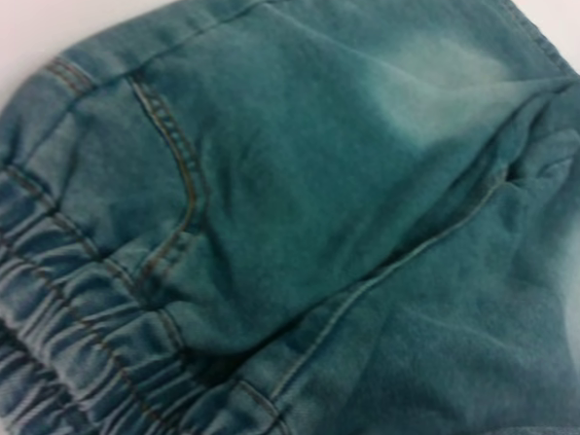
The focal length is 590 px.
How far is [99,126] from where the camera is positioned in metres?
0.24

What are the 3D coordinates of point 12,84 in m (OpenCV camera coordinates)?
(-0.113, -0.054, 0.243)

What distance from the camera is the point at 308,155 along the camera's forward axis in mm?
297

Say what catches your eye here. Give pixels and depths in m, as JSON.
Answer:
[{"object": "stitched pocket", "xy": [168, 184], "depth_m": 0.249}, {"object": "waistband", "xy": [61, 359], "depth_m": 0.190}]

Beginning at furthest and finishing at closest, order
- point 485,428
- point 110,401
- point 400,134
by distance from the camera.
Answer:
point 400,134, point 485,428, point 110,401

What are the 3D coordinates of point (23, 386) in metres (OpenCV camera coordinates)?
(-0.084, 0.054, 0.189)

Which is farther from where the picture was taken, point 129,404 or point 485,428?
point 485,428

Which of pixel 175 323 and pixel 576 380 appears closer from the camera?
pixel 175 323

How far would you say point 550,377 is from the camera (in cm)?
28.8

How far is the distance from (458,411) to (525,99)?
0.23m

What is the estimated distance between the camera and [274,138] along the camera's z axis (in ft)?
0.95

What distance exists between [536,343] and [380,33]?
21.0 cm

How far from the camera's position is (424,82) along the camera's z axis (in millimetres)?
380

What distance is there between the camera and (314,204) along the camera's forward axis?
0.28 metres

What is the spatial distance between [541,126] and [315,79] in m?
0.17

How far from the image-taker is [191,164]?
26.0 centimetres

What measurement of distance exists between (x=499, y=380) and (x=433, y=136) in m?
0.15

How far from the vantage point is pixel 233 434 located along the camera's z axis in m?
0.21
